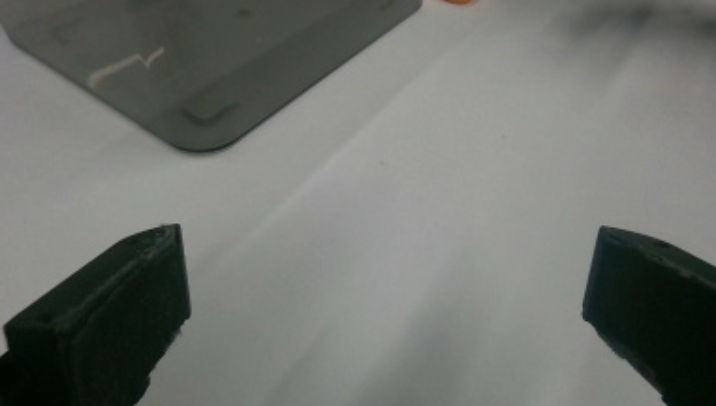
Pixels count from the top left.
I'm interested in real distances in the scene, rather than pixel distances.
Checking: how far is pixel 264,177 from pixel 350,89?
~82 mm.
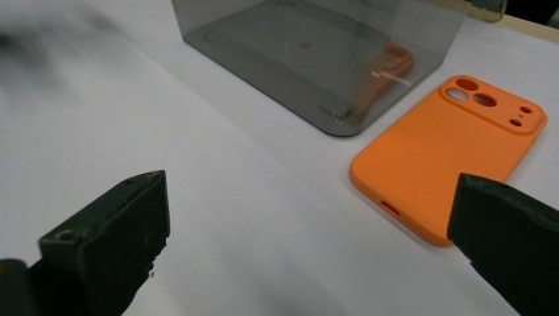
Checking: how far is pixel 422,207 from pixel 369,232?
~33 mm.
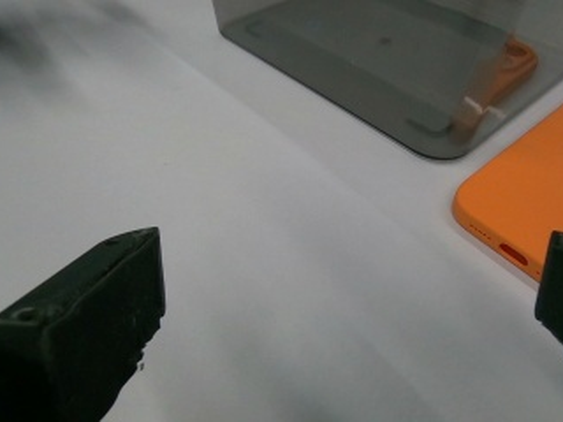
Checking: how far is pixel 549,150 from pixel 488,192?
~48 mm.
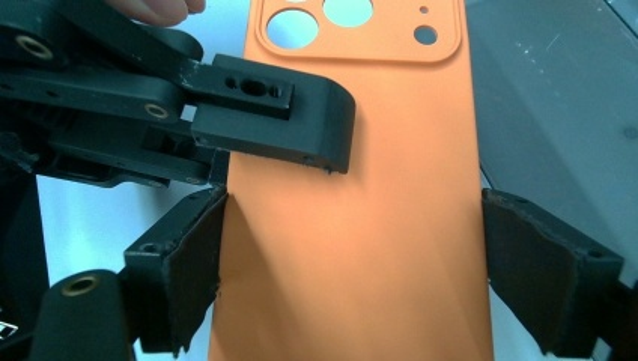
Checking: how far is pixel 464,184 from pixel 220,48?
~182 mm.
